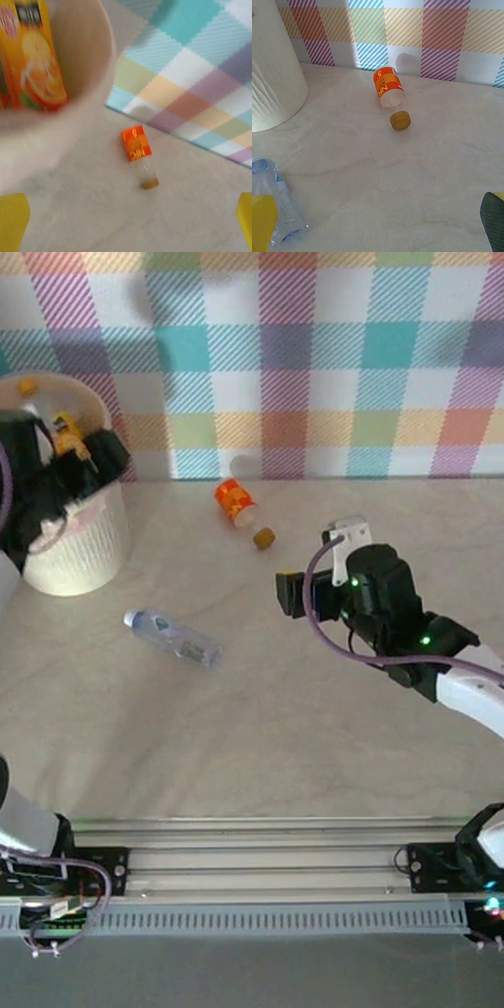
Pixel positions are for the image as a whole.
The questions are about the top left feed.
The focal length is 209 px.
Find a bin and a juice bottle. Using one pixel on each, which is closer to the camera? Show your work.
Bin: pixel (89, 56), depth ≈ 24.1 cm
Juice bottle: pixel (30, 56), depth ≈ 20.5 cm
Depths: 20.5 < 24.1
Closer to the camera: juice bottle
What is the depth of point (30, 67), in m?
0.207
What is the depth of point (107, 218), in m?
0.431
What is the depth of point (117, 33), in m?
0.385
